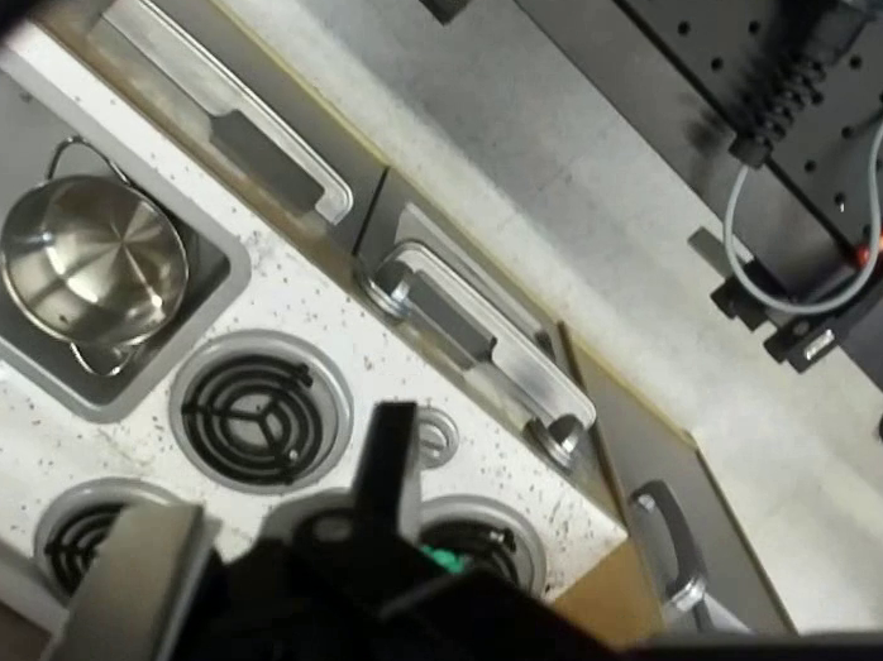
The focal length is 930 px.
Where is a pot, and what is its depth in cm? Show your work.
Position in the image: (92, 264)
Edges: (24, 194), (160, 330)
Size in the image = sqrt((160 - 24)^2 + (330 - 194)^2) = 192 px
Real size: about 12.9 cm
Distance = focal length * real size / size in the image = 930 * 12.9 / 192 = 62.5 cm
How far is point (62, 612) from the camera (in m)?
0.74
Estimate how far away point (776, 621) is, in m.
0.86
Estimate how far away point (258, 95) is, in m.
0.77
